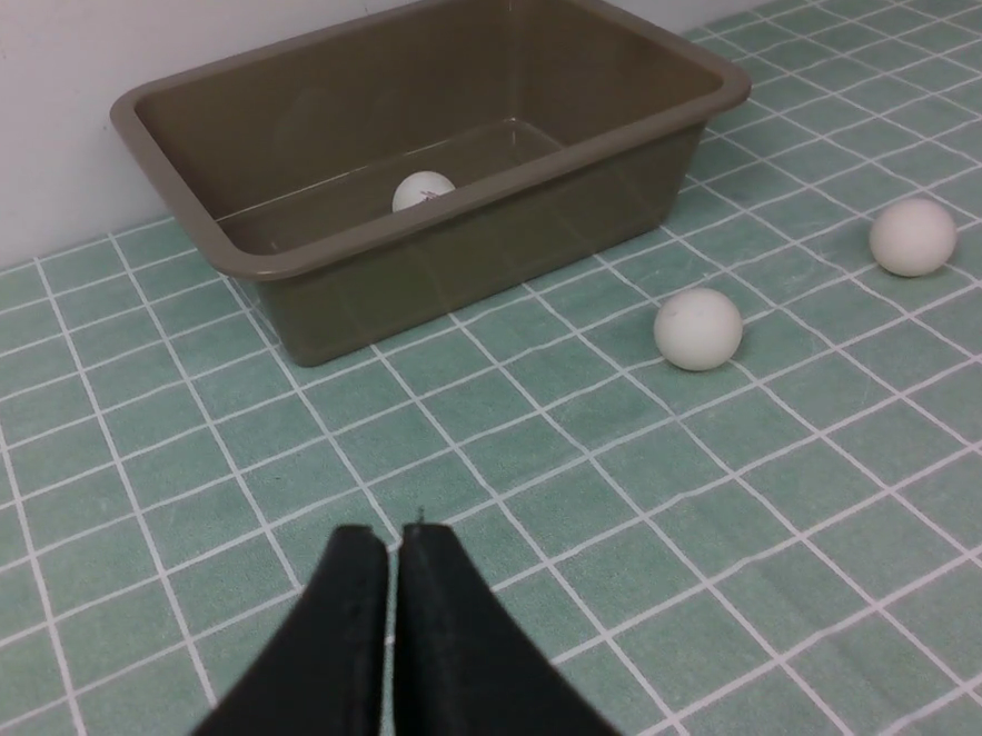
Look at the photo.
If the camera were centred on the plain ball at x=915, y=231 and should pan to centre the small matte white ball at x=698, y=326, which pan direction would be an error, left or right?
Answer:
right
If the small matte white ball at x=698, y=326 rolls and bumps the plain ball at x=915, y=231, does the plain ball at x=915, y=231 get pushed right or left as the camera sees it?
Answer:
right
